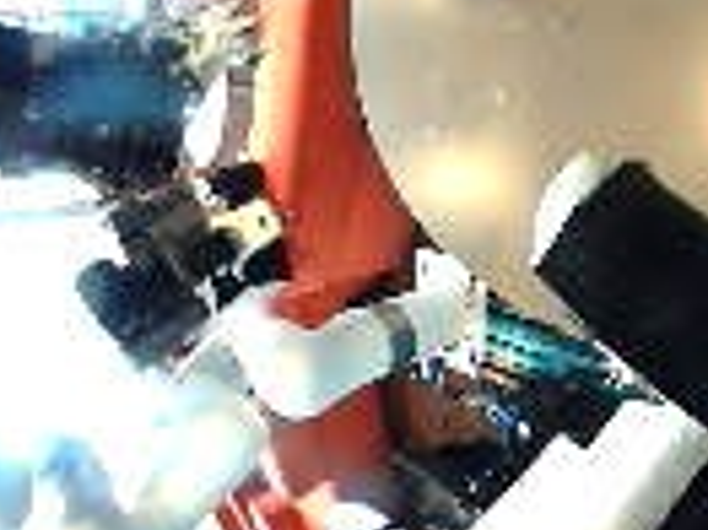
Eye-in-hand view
Prompt: Tell me how far into the scene the surface at (321, 40) sits, measured from the camera.
(A) 148.7 centimeters
(B) 99.7 centimeters
Response: (B)

Prompt: At what distance from the camera does the surface at (494, 143) appear?
(A) 43.0 centimeters
(B) 19.3 centimeters
(C) 28.8 centimeters
(D) 12.9 centimeters
Response: (A)

Prompt: Order the surface at (548, 154) and the surface at (294, 67) by distance to the camera: which is closest?
(A) the surface at (548, 154)
(B) the surface at (294, 67)
Response: (A)

Prompt: How far from the camera would you say the surface at (348, 8) is?
(A) 99.0 centimeters
(B) 47.1 centimeters
Response: (A)

Prompt: which is deeper the surface at (299, 262) or the surface at (321, 365)
(A) the surface at (321, 365)
(B) the surface at (299, 262)
Response: (B)

